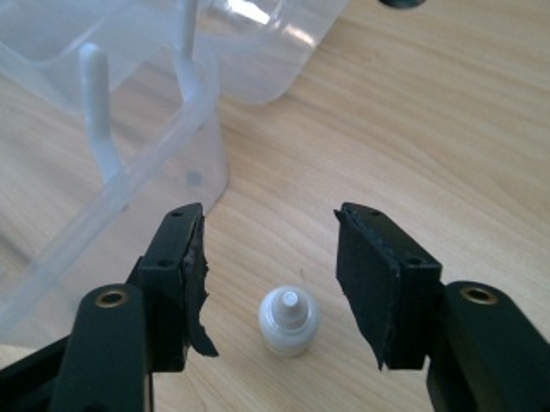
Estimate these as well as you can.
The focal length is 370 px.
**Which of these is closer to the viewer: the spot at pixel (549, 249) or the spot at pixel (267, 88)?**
The spot at pixel (549, 249)

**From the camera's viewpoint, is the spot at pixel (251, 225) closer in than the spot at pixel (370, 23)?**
Yes

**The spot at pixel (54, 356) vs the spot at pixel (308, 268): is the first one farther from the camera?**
No

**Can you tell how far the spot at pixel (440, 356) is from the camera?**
About 7.2 cm

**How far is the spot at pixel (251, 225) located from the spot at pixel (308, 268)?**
About 4.9 cm

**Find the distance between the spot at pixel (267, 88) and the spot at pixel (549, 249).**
About 23.3 cm

